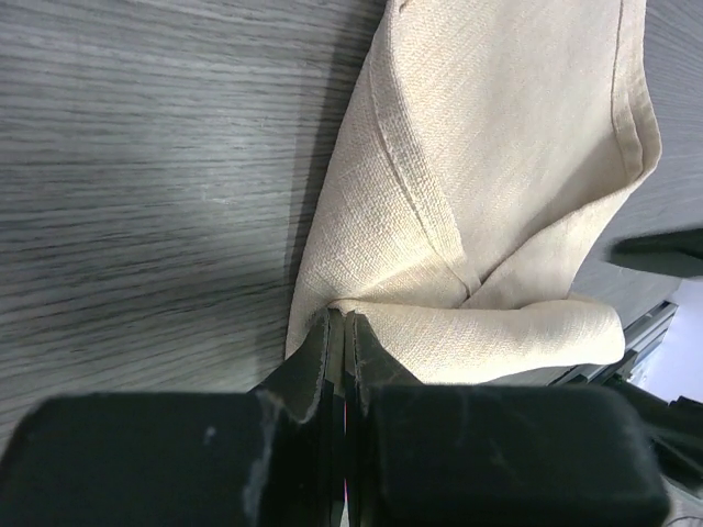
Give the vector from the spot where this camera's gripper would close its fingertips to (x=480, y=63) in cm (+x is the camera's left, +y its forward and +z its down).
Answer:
(-5.2, 1.3, -9.5)

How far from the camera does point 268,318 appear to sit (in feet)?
0.458

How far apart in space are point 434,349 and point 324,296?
0.171ft

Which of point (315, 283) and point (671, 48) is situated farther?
point (671, 48)

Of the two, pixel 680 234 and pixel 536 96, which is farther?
pixel 536 96

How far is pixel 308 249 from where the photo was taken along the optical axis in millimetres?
137

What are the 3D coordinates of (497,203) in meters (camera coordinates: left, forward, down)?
(-0.068, 0.204, -0.029)

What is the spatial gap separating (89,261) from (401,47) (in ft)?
0.356

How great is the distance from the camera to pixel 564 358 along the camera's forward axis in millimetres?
230

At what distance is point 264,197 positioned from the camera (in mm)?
122

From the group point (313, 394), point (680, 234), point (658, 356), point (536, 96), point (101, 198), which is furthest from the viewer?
point (658, 356)

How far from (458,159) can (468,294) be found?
67mm

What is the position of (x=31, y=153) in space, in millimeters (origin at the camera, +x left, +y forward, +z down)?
(63, 84, -22)

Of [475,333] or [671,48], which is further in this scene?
[671,48]

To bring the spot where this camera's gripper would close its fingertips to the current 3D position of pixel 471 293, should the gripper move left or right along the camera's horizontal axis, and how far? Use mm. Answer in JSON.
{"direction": "right", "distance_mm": 61}

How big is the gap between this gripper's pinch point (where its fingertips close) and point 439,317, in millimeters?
45

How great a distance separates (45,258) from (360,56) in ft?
0.317

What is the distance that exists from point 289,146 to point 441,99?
0.066 metres

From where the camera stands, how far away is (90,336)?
0.104 metres

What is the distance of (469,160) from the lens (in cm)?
18.0

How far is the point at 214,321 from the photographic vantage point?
4.97 inches

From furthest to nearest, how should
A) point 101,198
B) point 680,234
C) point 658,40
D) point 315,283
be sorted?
point 658,40 → point 680,234 → point 315,283 → point 101,198

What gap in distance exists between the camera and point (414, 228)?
14.5cm

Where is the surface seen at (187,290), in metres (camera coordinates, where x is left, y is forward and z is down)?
(0.045, 0.117, 0.007)

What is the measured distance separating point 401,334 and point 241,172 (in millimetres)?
83

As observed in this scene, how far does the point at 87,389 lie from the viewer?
108 millimetres

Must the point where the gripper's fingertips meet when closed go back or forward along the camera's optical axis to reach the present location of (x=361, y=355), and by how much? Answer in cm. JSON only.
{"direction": "back", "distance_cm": 5.2}
